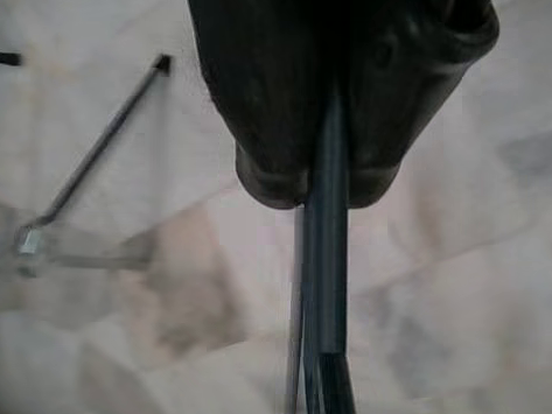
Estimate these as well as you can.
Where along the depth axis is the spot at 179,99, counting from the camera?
approx. 80.6 centimetres

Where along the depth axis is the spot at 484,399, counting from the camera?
approx. 81.7 centimetres

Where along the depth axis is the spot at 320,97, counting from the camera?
approx. 6.8 centimetres

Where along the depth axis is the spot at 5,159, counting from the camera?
approx. 97.7 centimetres

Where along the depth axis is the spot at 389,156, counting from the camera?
approx. 7.3 centimetres

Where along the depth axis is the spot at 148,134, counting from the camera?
approx. 84.5 centimetres

